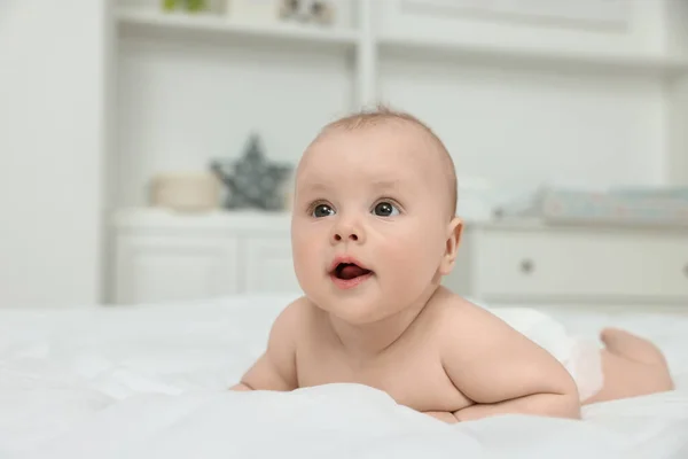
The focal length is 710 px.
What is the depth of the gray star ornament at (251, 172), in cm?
247.5
